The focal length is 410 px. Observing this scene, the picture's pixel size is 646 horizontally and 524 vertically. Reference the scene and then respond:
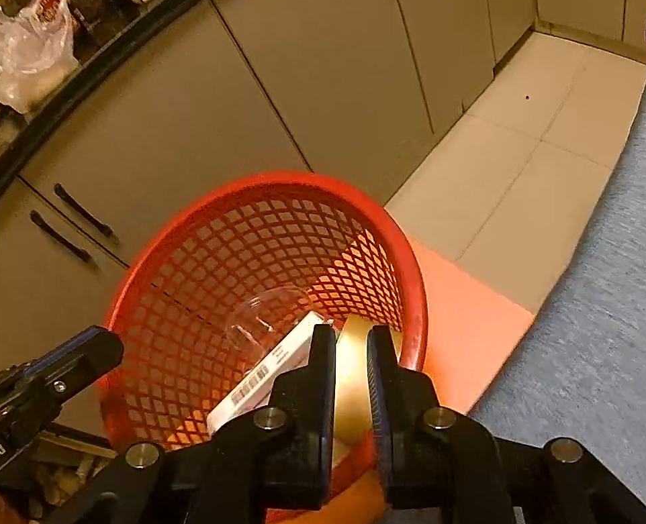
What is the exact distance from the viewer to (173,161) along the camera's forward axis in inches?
25.01

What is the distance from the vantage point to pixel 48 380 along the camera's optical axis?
14.5 cm

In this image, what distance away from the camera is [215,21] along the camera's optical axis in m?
0.550

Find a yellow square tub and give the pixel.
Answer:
(351, 384)

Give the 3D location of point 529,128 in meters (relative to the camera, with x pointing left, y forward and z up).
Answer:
(-0.634, 1.103, 0.403)

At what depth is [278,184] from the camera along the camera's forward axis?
25.5 cm

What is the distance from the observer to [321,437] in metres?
0.081

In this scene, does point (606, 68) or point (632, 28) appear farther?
point (606, 68)

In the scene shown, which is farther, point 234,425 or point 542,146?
point 542,146

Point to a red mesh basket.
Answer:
(230, 263)

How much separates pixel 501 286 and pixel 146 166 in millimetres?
809

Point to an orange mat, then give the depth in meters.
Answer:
(479, 317), 0.346 meters

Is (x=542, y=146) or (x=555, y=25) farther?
(x=555, y=25)

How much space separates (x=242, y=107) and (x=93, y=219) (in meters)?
0.317

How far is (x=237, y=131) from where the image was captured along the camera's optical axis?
69.1 cm

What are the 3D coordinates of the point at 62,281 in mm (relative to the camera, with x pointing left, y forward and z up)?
(437, 592, -41)

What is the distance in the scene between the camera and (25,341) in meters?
0.584

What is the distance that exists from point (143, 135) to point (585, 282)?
611mm

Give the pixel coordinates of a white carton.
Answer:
[267,370]

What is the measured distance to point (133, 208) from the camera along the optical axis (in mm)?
626

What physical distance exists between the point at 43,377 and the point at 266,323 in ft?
0.686
